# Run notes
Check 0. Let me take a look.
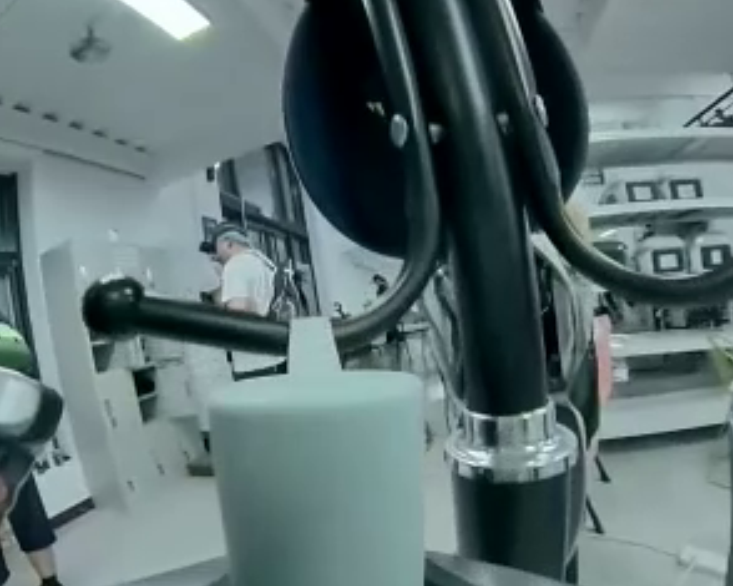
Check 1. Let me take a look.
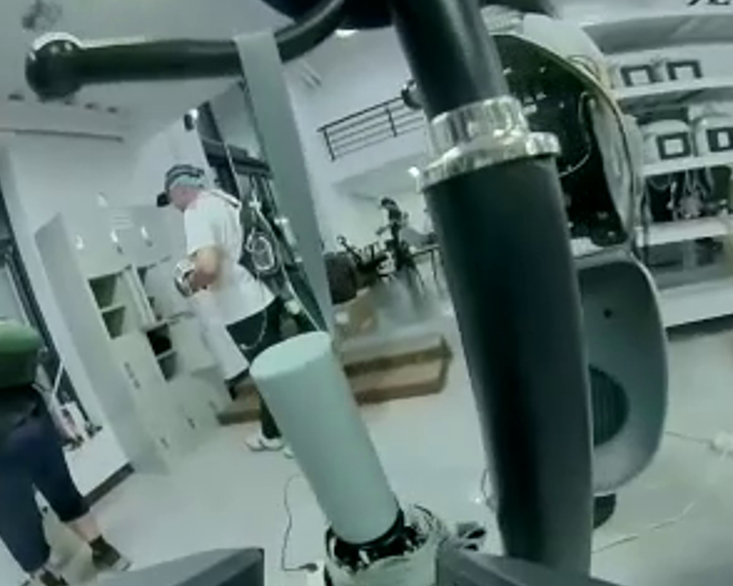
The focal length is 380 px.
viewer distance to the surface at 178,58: 0.4ft
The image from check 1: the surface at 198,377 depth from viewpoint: 9.5ft
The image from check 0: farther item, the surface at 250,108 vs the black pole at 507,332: the surface at 250,108
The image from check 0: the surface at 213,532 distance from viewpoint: 5.7ft
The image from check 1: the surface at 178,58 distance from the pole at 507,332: 0.5ft
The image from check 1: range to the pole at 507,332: 0.4ft
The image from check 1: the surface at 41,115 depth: 7.6ft
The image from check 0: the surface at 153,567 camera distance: 4.6ft
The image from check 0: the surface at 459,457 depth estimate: 0.4ft
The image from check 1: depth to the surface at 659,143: 6.1ft
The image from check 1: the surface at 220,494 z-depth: 5.9ft
